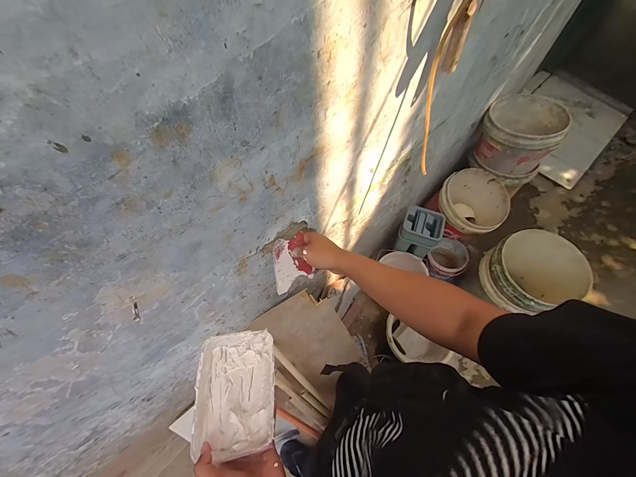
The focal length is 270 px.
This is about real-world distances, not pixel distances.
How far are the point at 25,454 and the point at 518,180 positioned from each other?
1902mm

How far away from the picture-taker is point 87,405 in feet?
1.712

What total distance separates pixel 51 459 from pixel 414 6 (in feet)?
3.594

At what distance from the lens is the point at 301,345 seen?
40.00 inches

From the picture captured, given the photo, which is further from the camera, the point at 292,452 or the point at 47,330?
the point at 292,452

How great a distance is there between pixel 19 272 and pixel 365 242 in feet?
3.978

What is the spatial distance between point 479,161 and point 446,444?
1.527m

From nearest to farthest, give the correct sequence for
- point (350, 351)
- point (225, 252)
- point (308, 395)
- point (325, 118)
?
point (325, 118)
point (225, 252)
point (308, 395)
point (350, 351)

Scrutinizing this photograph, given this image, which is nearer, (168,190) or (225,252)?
(168,190)

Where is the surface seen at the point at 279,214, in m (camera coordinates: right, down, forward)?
(-0.080, -0.051, 0.576)

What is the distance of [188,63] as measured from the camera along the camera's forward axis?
0.860ft

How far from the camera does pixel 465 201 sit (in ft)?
5.090

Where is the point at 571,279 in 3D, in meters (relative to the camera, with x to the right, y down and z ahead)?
(1.034, 0.166, 1.120)

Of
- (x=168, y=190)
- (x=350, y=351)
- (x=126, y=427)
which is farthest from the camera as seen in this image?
(x=350, y=351)

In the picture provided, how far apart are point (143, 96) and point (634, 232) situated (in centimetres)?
270.3

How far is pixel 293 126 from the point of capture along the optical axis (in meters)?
0.425

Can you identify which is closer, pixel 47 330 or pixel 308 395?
pixel 47 330

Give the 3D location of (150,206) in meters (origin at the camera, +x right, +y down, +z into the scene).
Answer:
(-0.206, -0.039, 0.337)

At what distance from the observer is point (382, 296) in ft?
1.504

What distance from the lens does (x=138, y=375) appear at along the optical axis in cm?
59.3

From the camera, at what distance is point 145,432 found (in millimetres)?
832

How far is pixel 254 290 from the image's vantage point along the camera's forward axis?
0.735m

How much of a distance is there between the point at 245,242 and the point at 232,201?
127 millimetres
